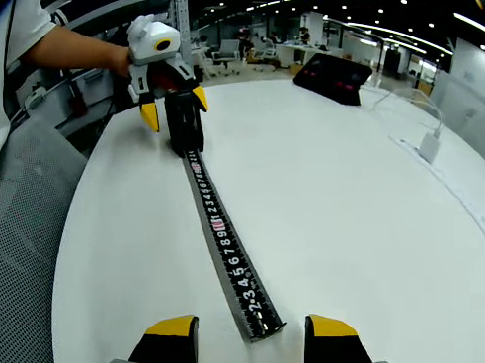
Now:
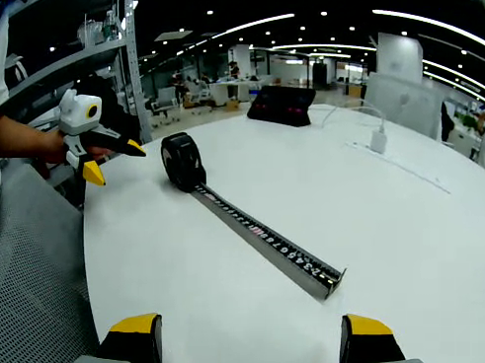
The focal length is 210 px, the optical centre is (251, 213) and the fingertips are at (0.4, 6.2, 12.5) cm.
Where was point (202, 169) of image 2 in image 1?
[200, 133]
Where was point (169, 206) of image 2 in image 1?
[156, 169]
